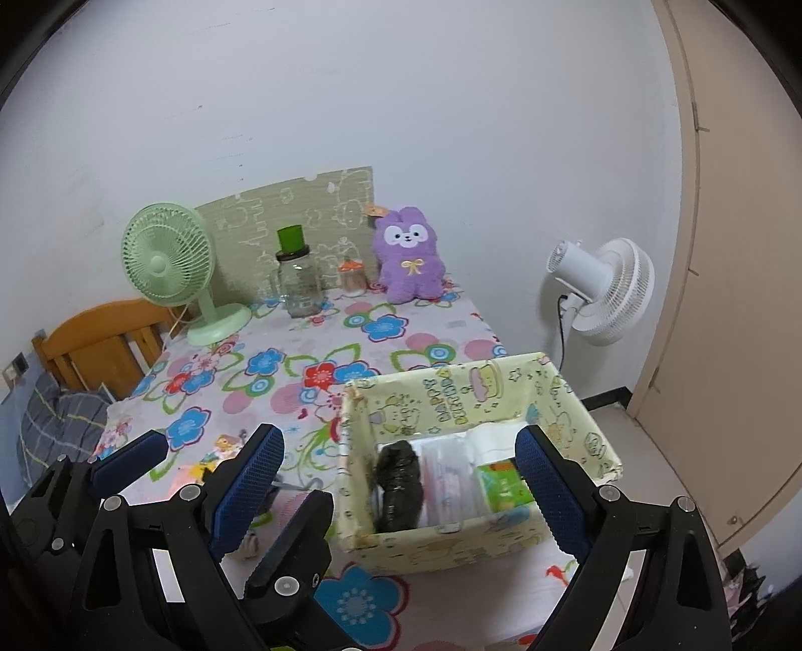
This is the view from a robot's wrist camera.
Query: Nudge the purple plush toy a little leftward in the picture: are the white fan and the purple plush toy then further apart or closer together?
Result: further apart
Query: Rotate the picture 90 degrees clockwise. Does the white fan end up above or below the purple plush toy?
Result: below
